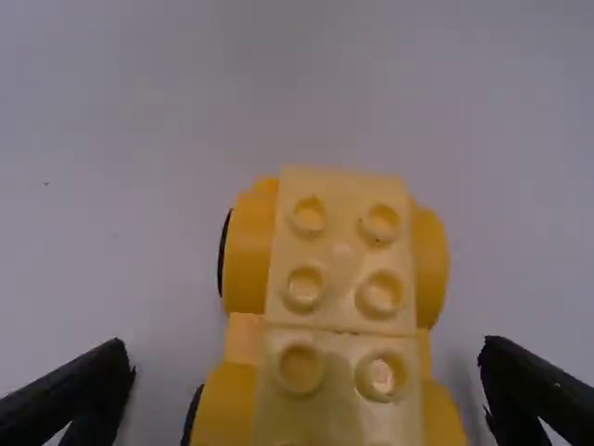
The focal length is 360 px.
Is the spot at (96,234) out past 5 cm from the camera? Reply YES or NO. YES.
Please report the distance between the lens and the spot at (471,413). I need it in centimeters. 10.6 cm.
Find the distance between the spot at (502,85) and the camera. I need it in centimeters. 17.2 cm.
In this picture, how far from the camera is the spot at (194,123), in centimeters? 14.6 cm.
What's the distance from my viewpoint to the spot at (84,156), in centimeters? 13.5 cm.
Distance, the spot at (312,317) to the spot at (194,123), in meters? 0.106 m.
